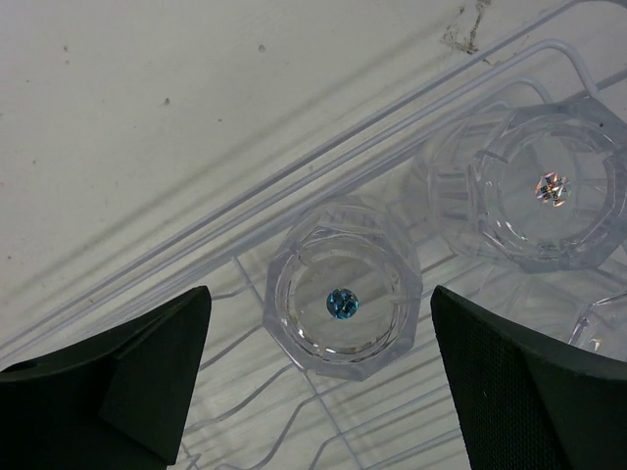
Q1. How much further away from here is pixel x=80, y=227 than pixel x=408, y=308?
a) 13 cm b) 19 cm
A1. a

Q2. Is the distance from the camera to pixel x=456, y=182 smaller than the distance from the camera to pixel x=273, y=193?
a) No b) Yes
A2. b

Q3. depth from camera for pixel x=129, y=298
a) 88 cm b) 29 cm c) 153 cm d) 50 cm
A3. b

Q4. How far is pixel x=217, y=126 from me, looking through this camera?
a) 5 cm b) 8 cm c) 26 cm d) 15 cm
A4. c

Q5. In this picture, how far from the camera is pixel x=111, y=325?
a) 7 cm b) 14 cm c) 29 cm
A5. c

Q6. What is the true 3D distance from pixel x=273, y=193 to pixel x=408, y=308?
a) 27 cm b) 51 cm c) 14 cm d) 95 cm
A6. c

